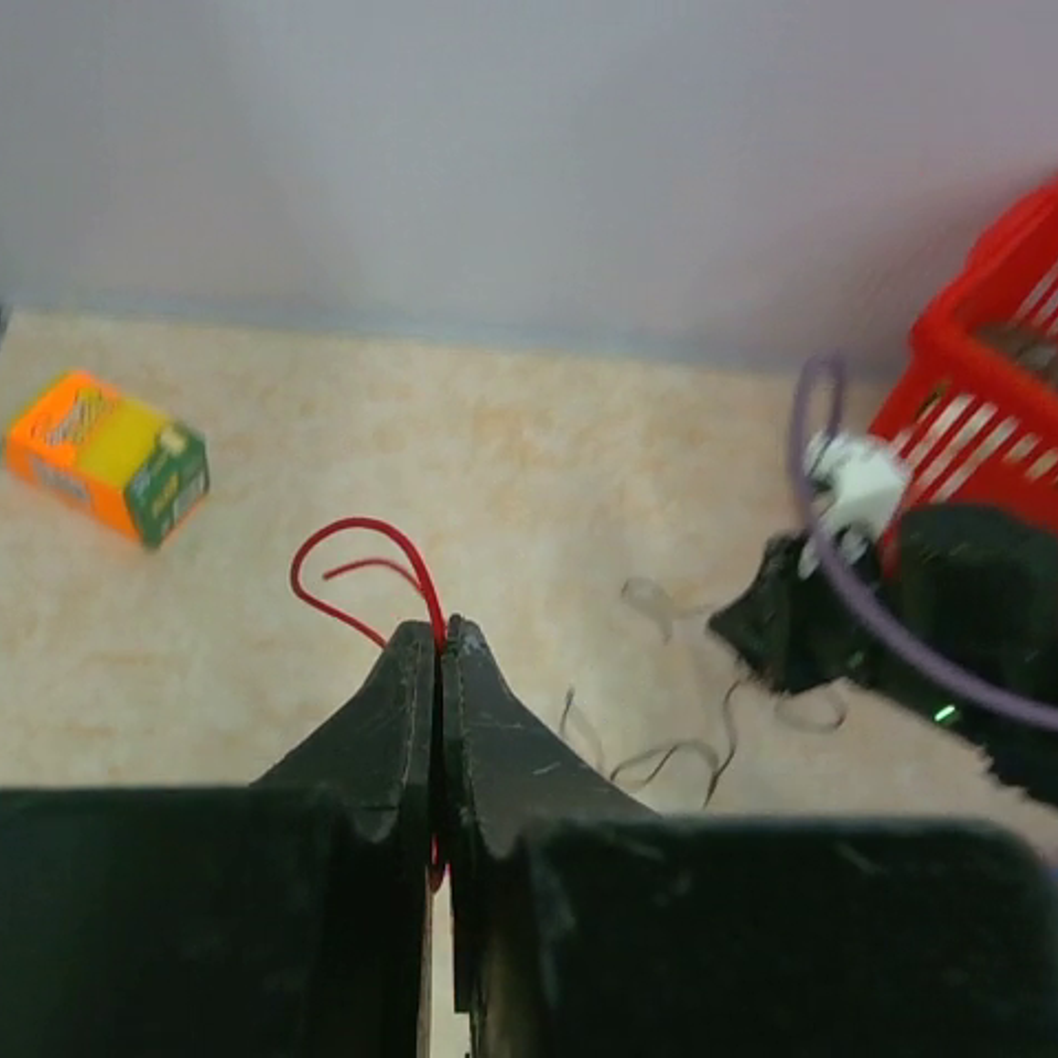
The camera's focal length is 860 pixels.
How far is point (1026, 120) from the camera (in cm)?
64.2
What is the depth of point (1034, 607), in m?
0.382
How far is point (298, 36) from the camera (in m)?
0.577
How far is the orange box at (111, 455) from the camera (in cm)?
60.0
